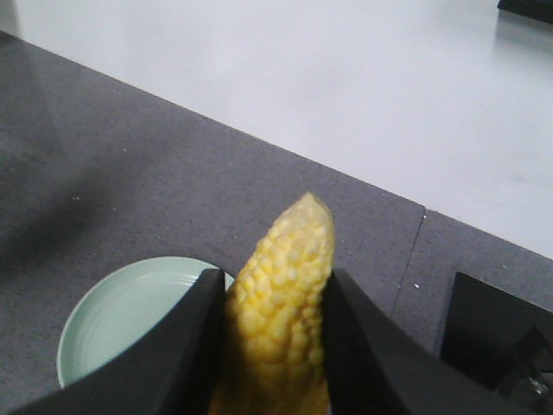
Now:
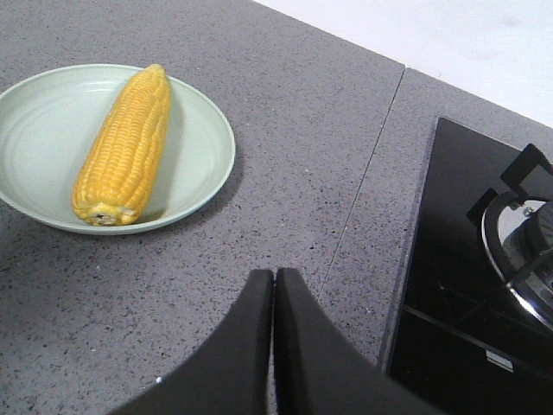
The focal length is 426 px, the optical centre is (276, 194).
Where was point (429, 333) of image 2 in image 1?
out of view
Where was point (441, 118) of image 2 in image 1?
[458, 273]
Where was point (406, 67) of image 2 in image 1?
[427, 210]
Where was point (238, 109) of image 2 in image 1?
hidden
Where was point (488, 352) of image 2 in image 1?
out of view
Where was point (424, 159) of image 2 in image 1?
[439, 323]
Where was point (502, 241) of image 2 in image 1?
out of view
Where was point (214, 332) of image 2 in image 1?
on the gripper
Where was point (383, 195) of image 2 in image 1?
hidden
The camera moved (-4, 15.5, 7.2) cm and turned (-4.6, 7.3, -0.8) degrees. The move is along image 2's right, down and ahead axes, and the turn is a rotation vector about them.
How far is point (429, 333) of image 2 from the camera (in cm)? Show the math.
In image 1: out of view, so can't triangulate
Depth by eye ≈ 32.6 cm
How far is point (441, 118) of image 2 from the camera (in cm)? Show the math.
In image 1: (458, 273)
Lens distortion: small
With the camera's turn undone = (458, 273) rotated by (4.6, -7.3, 0.8) degrees = (394, 237)
Shift in y = 237 - 118 = 119 px
Pixels from centre = 237 - 194 = 43 px
Depth = (focal length · move down - pixels from centre · move ahead) / shift = (426 · 15.5 - 43 · 7.2) / 119 = (6603 - 309.6) / 119 = 6293.4 / 119 = 52.9 cm
